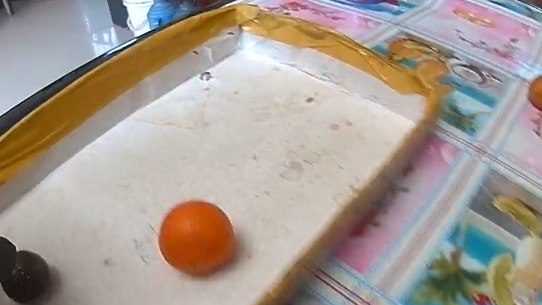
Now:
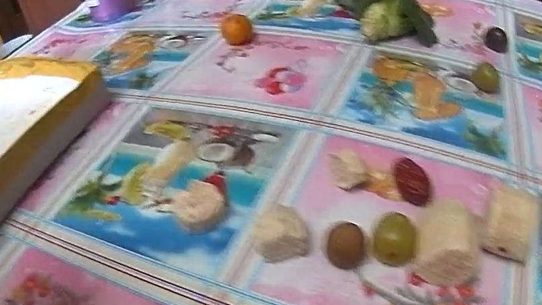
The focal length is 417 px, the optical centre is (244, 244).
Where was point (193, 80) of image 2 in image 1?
[521, 146]
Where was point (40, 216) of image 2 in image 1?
[377, 288]
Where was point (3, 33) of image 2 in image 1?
out of view
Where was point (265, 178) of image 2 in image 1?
out of view
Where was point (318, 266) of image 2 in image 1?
out of view
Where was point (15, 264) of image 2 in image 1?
out of view
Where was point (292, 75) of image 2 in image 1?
out of view
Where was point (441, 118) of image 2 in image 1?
out of view
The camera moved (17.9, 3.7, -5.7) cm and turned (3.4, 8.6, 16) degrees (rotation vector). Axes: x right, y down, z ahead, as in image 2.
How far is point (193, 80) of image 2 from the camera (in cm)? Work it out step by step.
Match in image 1: (521, 146)
Lens distortion: too large to triangulate
Depth ≈ 33.5 cm
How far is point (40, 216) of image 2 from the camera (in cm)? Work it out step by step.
Match in image 1: (377, 288)
Lens distortion: too large to triangulate
Depth ≈ 25.7 cm
